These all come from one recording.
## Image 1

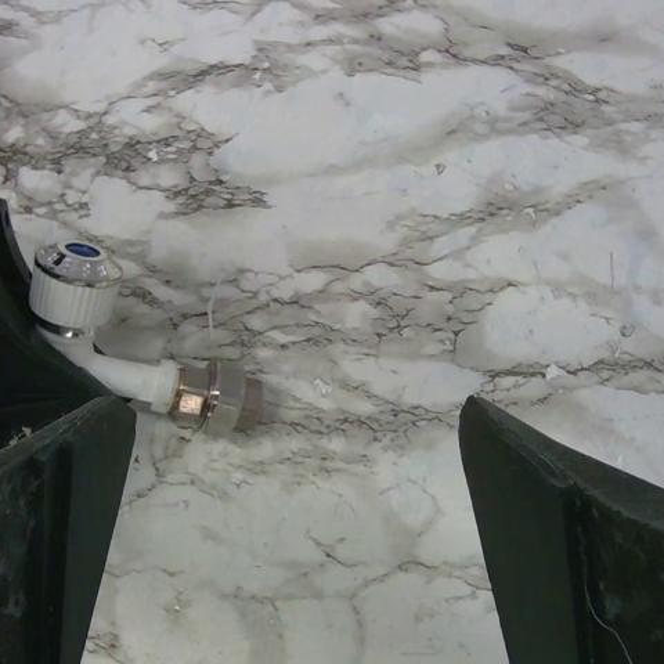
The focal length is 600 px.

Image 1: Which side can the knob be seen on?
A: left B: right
A
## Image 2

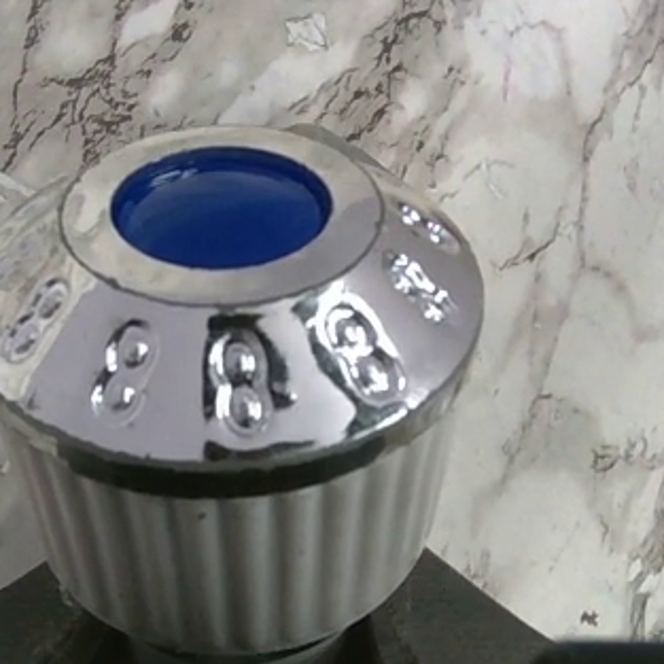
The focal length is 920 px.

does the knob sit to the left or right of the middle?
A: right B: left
B
